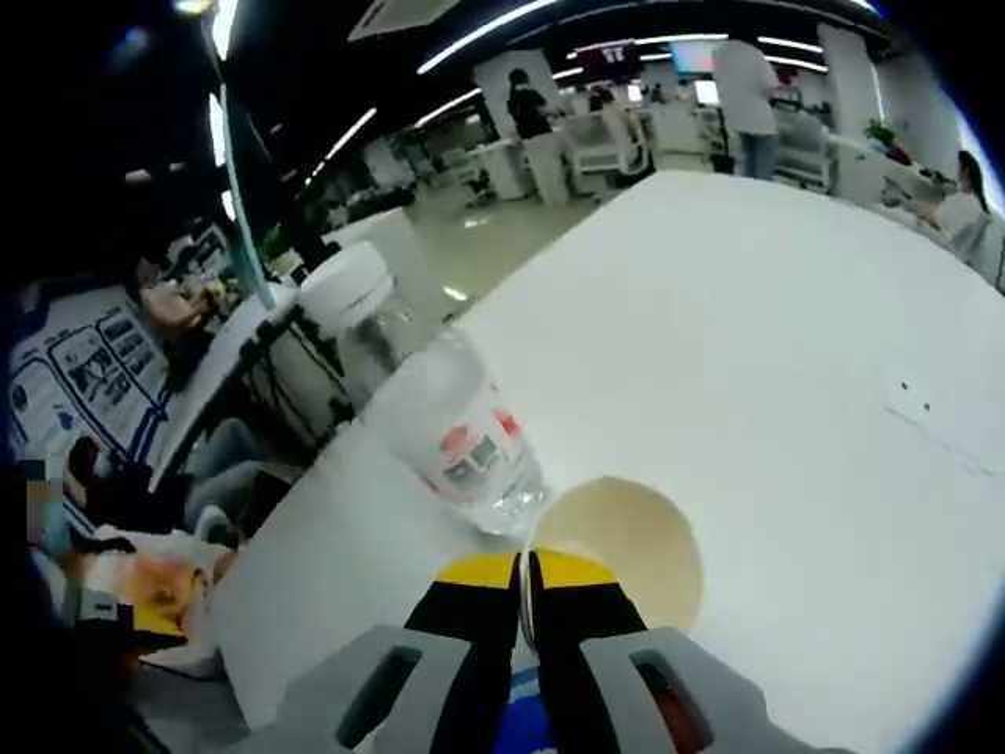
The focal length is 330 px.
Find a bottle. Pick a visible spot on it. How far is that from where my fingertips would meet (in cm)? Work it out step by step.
Where the fingertips would meet: at (544, 527), depth ≈ 12.8 cm
Bottle: at (420, 385), depth ≈ 11.1 cm
Forward = object depth - fingertip depth = 11.1 - 12.8 = -1.7 cm
Right of the fingertips ≈ -4.5 cm
Down from the fingertips ≈ -5.7 cm
Distance = √(forward² + right² + down²) = √((-1.7)² + (-4.5)² + (-5.7)²) = 7.5 cm
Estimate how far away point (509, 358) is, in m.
0.317
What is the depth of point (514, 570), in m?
0.088
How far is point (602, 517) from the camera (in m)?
0.116
